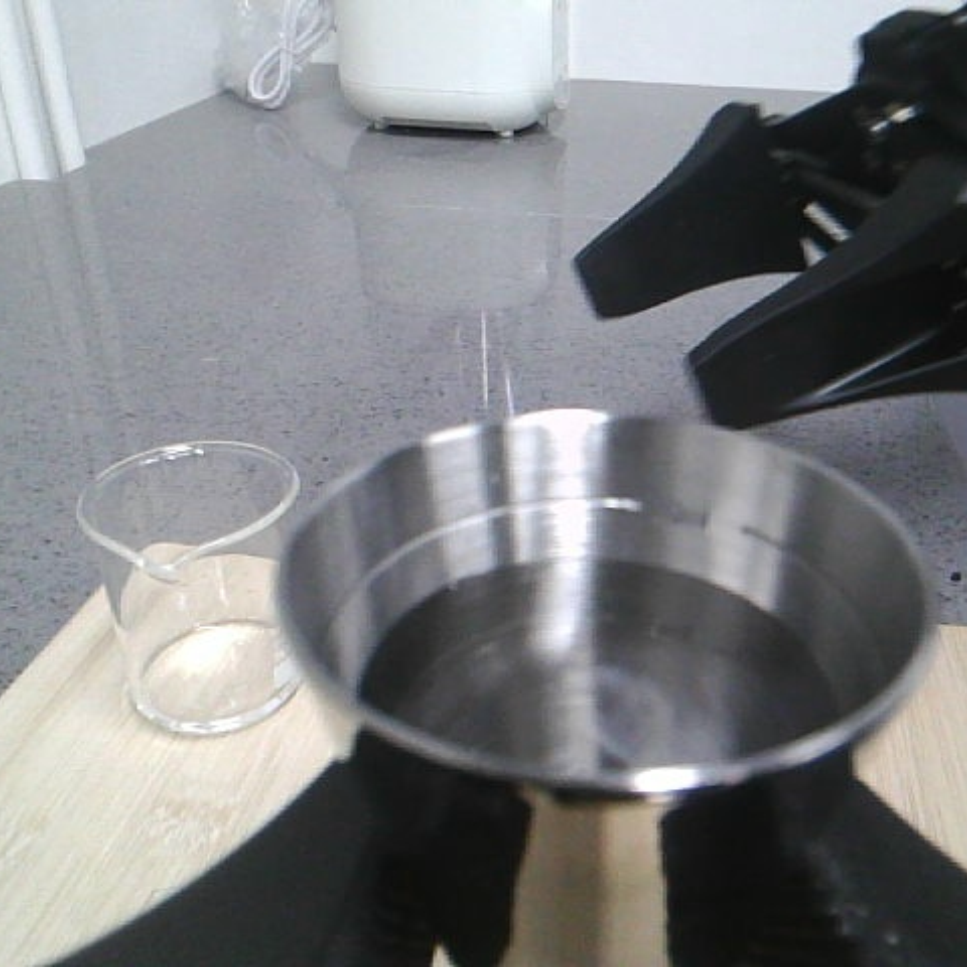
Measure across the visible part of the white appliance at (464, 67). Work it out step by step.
Physical span ≈ 20.9 cm
Edge pixels: (339, 67), (565, 67)
Apparent span = 565 − 339 = 226 px
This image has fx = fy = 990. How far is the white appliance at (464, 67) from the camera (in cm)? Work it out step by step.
Depth = focal length × physical span ÷ apparent span = 990 × 20.9 ÷ 226 = 91.6 cm
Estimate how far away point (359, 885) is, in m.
0.069
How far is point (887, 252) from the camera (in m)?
0.213
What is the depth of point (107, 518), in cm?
24.0
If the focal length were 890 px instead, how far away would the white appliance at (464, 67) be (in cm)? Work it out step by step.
Depth = focal length × physical span ÷ apparent span = 890 × 20.9 ÷ 226 = 82.3 cm
